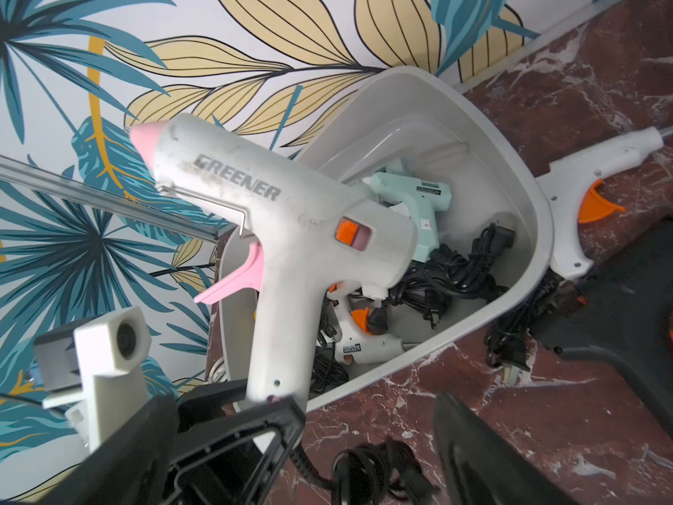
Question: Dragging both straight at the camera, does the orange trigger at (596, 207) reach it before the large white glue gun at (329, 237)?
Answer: no

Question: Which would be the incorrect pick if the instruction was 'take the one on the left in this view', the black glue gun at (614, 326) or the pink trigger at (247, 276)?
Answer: the black glue gun

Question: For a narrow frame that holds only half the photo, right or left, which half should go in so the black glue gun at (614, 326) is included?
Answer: right

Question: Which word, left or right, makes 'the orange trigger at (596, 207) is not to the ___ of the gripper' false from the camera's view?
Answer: right

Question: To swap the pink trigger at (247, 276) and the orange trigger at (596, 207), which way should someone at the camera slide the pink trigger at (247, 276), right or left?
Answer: right

